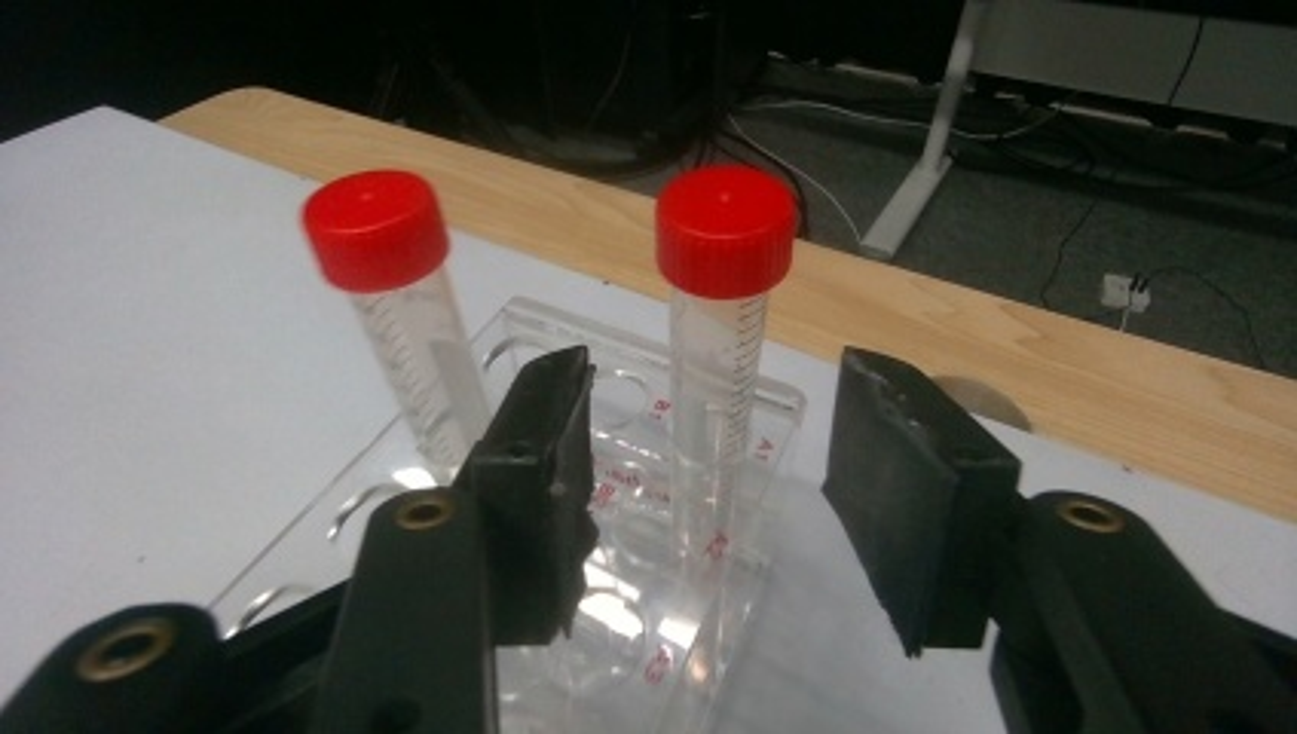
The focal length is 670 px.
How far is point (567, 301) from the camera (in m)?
0.28
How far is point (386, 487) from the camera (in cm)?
21.7
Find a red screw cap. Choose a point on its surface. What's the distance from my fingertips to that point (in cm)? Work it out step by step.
Where the fingertips would meet: at (700, 404), depth ≈ 11.2 cm
Red screw cap: at (371, 215), depth ≈ 9.9 cm
Ahead = object depth − fingertip depth = 9.9 − 11.2 = -1.3 cm
Right of the fingertips ≈ -5.0 cm
Down from the fingertips ≈ -2.9 cm
Total distance = √(ahead² + right² + down²) = √((-1.3)² + (-5.0)² + (-2.9)²) = 5.9 cm
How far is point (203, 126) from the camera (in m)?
0.46
